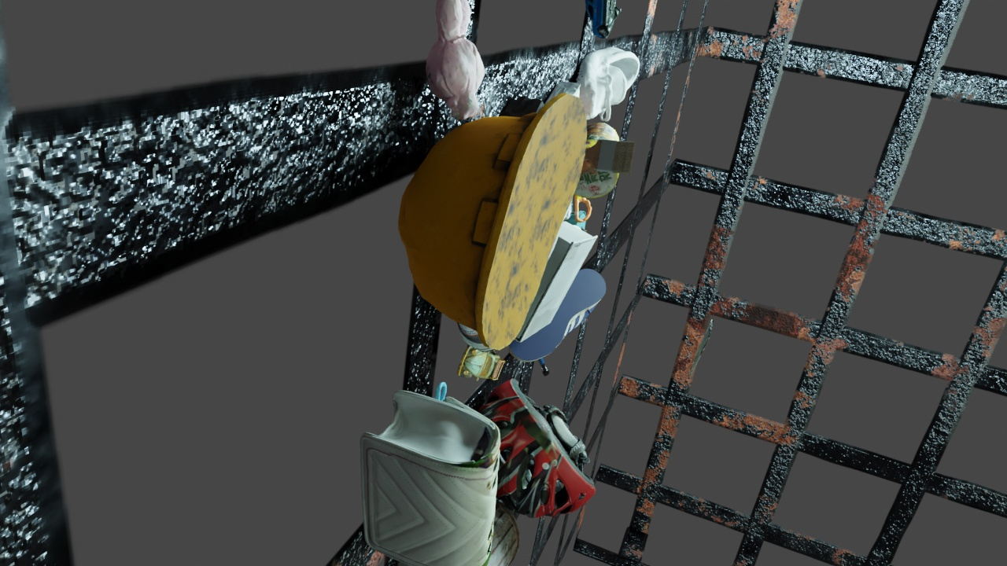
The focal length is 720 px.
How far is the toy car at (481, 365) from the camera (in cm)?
100.3
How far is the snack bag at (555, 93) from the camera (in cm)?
109.7
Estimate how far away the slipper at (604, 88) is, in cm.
120.4
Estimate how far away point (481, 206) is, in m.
0.617
